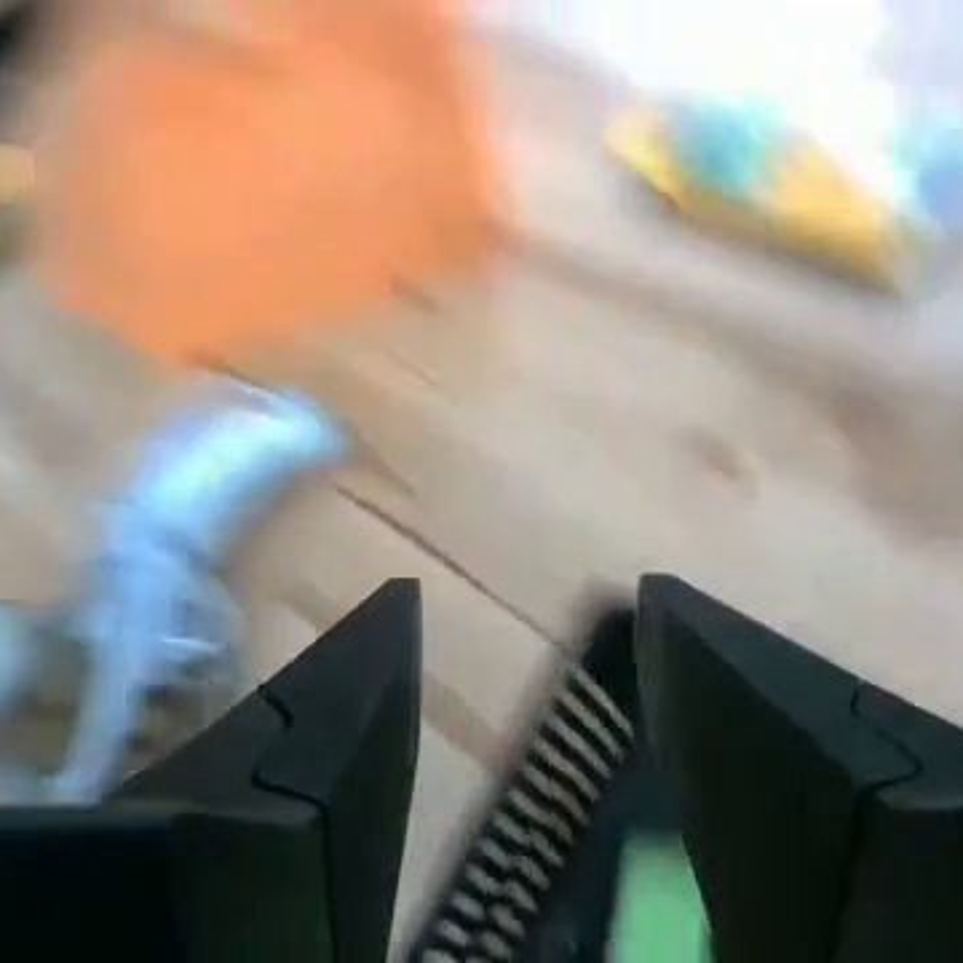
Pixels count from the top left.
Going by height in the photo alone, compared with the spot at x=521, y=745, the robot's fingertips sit higher.
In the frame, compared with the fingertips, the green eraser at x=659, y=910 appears lower.
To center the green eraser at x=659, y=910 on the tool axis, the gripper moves 3.9 cm right and 12.3 cm down.
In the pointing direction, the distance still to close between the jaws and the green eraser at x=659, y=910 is 6.9 cm.
